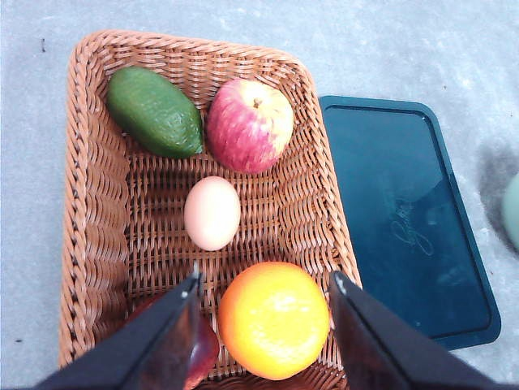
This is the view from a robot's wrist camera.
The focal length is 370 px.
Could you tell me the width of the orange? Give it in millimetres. 75
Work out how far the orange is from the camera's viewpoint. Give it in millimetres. 239
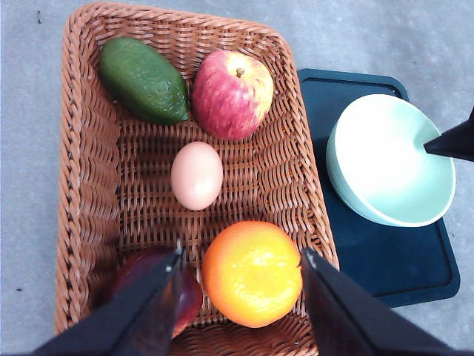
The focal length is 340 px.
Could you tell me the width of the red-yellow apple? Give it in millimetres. 68
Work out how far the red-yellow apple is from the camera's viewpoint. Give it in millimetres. 270
